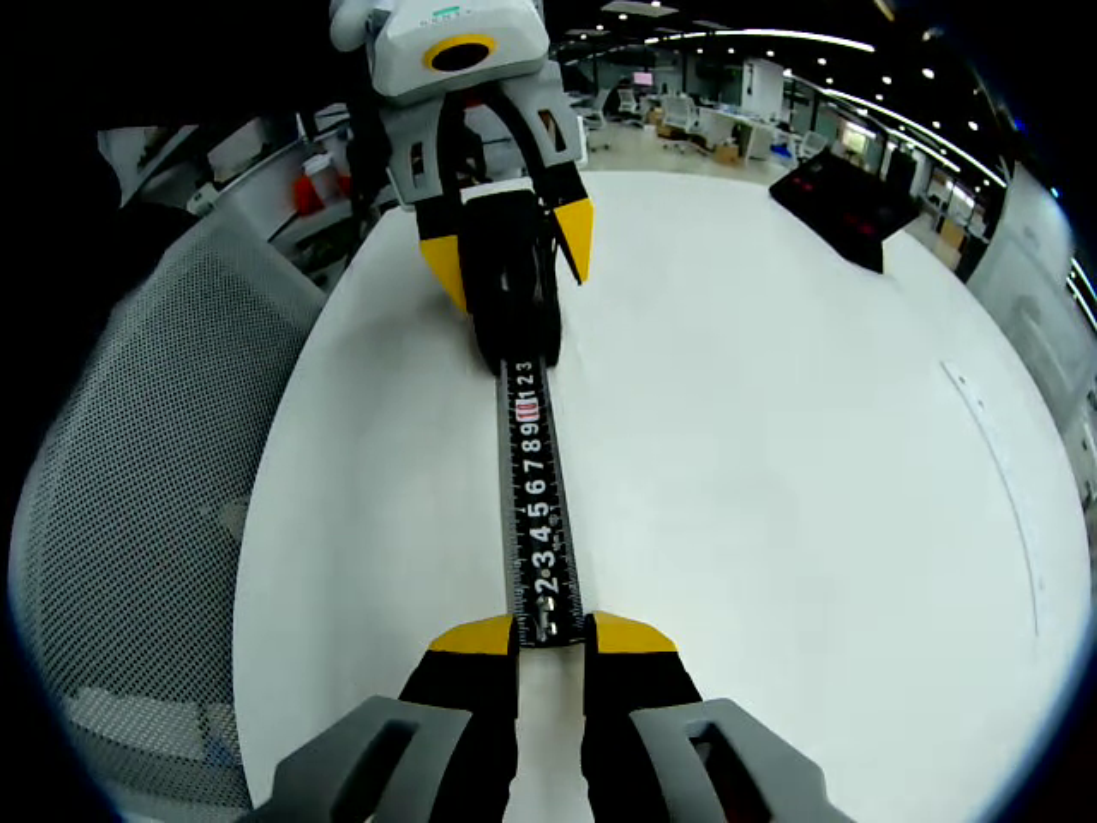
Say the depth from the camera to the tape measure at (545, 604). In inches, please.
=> 4.6 inches.
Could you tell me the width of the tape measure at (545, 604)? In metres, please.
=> 0.025 metres.
